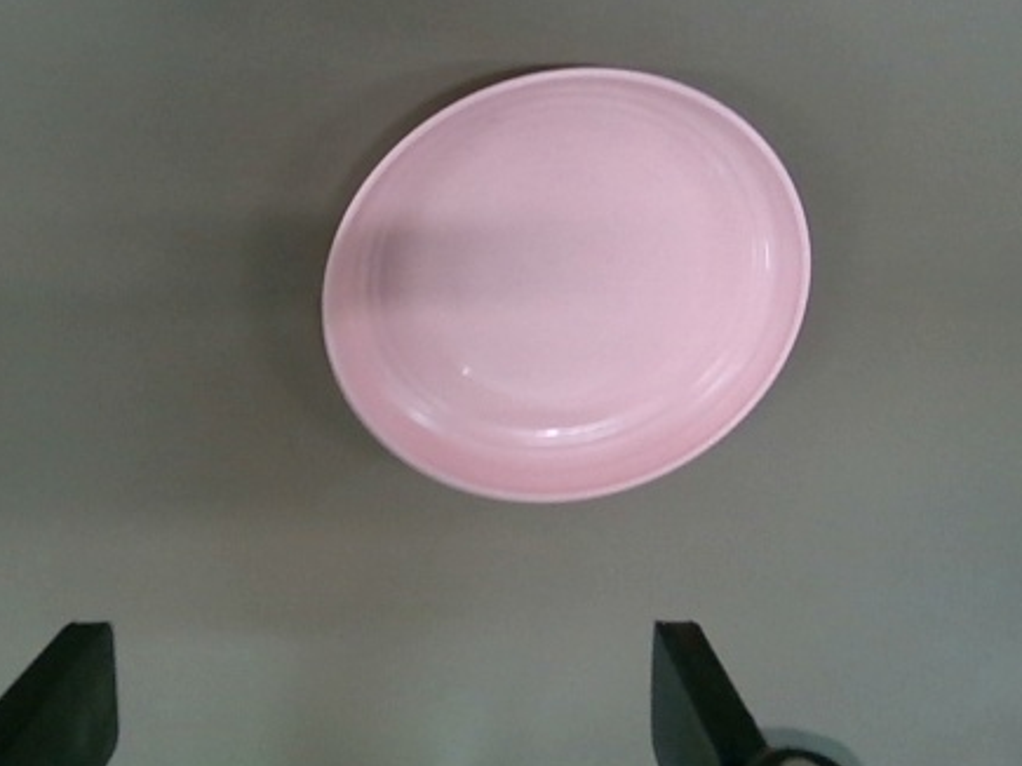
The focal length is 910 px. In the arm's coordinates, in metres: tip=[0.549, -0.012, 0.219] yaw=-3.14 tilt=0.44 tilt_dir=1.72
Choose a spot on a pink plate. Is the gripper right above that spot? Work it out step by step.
Pink plate: at (565, 292)
Going straight down, the gripper lands at: (375, 192)
Error right in the image ≈ 0.078 m
Error up in the image ≈ -0.058 m
Image right, in the arm's axes = (cos(yaw), sin(yaw)) = (cos(-3.14), sin(-3.14)) = (-1.000, -0.002)
Image up, in the arm's axes = (-sin(yaw), cos(yaw)) = (0.002, -1.000)
Move = error right × image right + error up × image up = 0.078 × (-1.000, -0.002) + (-0.058) × (0.002, -1.000) = (-0.078, 0.058) m
Goal = tip + move = (0.549, -0.012) + (-0.078, 0.058) = (0.471, 0.046) m
Distance to move = √((-0.078)² + 0.058²) = 0.097 m
Lined up (within 0.02 m)? 0.097 ≥ 0.02, so no
